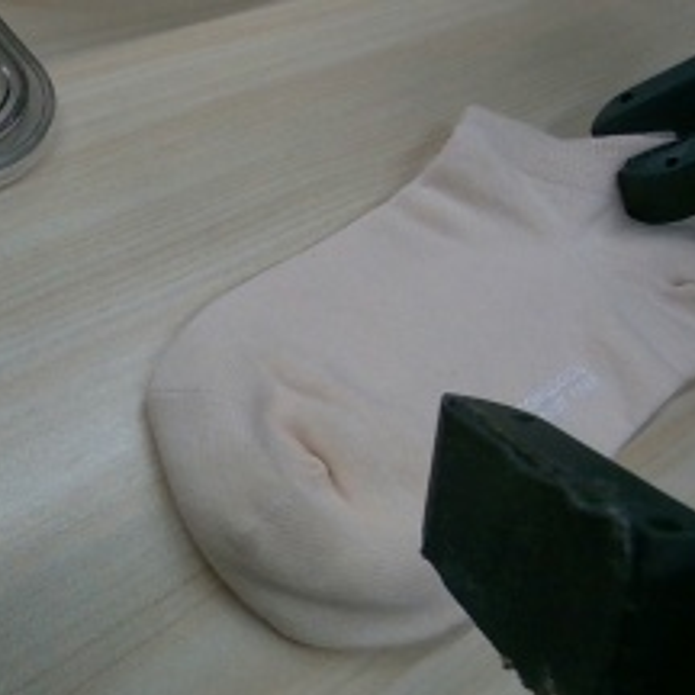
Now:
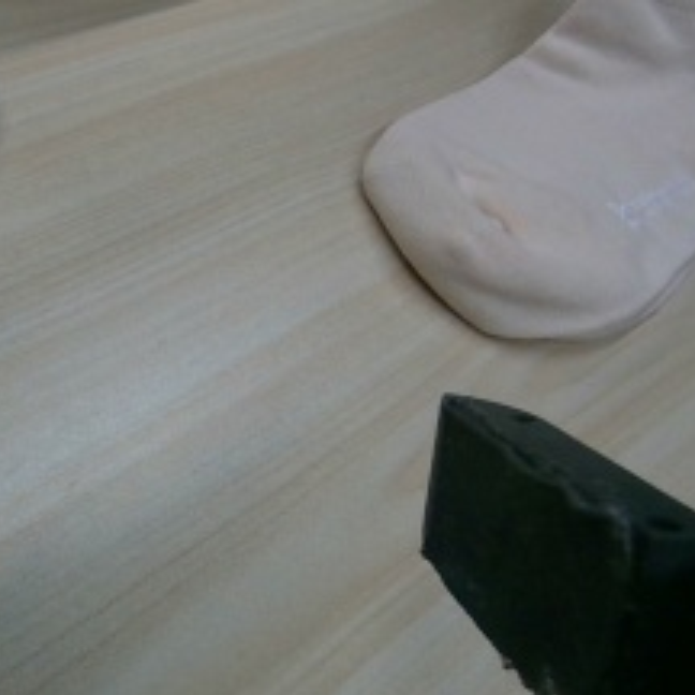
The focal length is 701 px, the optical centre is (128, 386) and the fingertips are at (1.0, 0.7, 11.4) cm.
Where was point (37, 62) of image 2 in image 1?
[98, 67]
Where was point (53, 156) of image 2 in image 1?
[114, 158]
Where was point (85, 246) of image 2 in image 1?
[144, 246]
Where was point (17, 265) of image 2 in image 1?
[78, 263]
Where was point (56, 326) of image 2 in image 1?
[115, 323]
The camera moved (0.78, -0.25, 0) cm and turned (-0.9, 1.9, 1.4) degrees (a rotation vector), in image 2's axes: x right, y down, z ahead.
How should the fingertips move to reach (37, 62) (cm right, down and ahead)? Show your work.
Match in image 1: (98, 67)
Lens distortion: small
Corrected for the turn = (98, 67) rotated by (0.9, -1.9, -1.4) degrees = (66, 54)
Shift in x = 66 - 37 = 29 px
Pixels from centre = 66 - 128 = -62 px
Depth = (focal length · move right - pixels from centre · move ahead) / shift = (701 · 0.78 - (-62) · 0) / 29 = (546.78 - 0) / 29 = 546.78 / 29 = 18.9 cm
Right of the camera = (x - centre x) · depth / focal length = (37 - 128) · 18.9 / 701 = -2.5 cm
Down from the camera = (y - centre y) · depth / focal length = (62 - 386) · 18.9 / 701 = -8.7 cm
Offset = (right, down, depth) - fingertips = (-2.5, -8.7, 18.9) - (1.0, 0.7, 11.4) = (-3.5, -9.4, 7.5) cm
Between the fingers? no
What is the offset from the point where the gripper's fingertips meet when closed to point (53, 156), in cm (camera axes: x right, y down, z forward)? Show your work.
Match in image 1: (114, 158)
Lens distortion: small
Corrected for the turn = (114, 158) rotated by (0.9, -1.9, -1.4) degrees = (85, 146)
Shift in x = 85 - 53 = 32 px
Pixels from centre = 85 - 128 = -43 px
Depth = (focal length · move right - pixels from centre · move ahead) / shift = (701 · 0.78 - (-43) · 0) / 32 = (546.78 - 0) / 32 = 546.78 / 32 = 17.1 cm
Right of the camera = (x - centre x) · depth / focal length = (53 - 128) · 17.1 / 701 = -1.8 cm
Down from the camera = (y - centre y) · depth / focal length = (156 - 386) · 17.1 / 701 = -5.6 cm
Offset = (right, down, depth) - fingertips = (-1.8, -5.6, 17.1) - (1.0, 0.7, 11.4) = (-2.8, -6.3, 5.7) cm
Between the fingers? no
